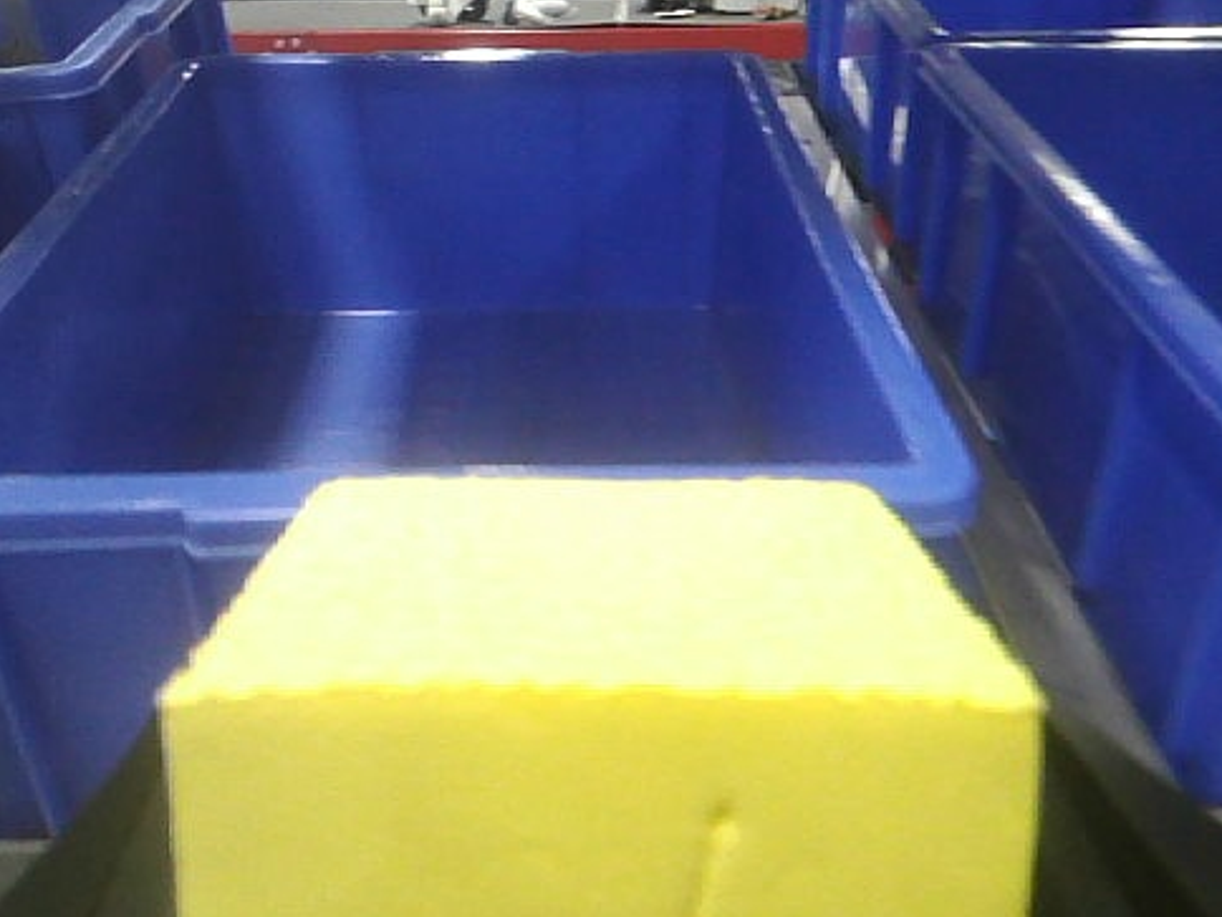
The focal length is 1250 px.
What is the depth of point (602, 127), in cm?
78.6
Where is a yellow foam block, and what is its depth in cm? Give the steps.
Location: (576, 781)
Edge pixels: (172, 781), (1036, 781)
Size in pixels = 1036 - 172 = 864 px
Actual size: about 5.3 cm
Distance = focal length * actual size / size in pixels = 1250 * 5.3 / 864 = 7.7 cm
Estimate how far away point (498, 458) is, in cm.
69.3
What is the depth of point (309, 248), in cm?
81.1
